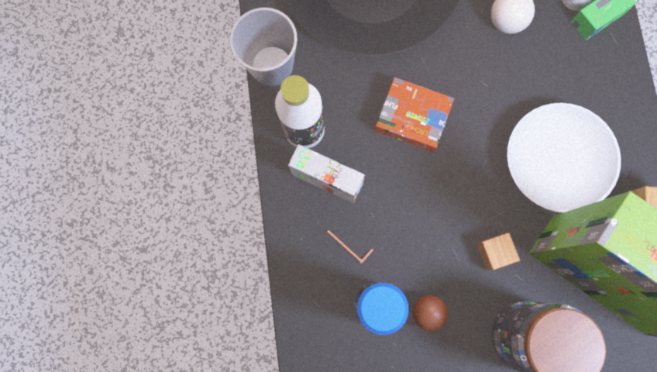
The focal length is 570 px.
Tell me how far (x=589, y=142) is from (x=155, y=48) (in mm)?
1073

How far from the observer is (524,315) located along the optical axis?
61.5 centimetres

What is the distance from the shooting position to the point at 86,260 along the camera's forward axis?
4.404 ft

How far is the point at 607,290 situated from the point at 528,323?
11.8cm

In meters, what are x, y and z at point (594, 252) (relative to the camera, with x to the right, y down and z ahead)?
(0.261, 0.065, 0.561)

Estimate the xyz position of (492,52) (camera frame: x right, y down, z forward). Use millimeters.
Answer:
(222, -181, 775)

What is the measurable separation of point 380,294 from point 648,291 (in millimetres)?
262

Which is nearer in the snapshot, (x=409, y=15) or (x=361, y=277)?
(x=361, y=277)

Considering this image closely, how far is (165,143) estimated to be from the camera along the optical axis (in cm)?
138.6

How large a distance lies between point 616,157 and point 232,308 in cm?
89.2

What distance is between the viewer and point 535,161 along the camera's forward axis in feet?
2.44

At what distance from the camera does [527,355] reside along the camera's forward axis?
1.914 feet

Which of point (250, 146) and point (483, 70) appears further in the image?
point (250, 146)

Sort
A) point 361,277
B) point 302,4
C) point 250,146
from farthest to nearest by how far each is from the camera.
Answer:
point 250,146 → point 302,4 → point 361,277

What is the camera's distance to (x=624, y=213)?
0.54 m

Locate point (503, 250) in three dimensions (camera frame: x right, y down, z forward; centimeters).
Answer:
(21.5, 7.9, 69.8)

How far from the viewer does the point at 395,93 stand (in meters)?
0.74

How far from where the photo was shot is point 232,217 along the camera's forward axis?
135.2cm

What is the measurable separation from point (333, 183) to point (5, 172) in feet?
3.46

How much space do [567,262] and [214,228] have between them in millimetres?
883

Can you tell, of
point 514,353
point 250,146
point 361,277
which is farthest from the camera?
point 250,146

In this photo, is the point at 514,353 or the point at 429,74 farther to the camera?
the point at 429,74

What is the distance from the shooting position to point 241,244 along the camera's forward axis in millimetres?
1340
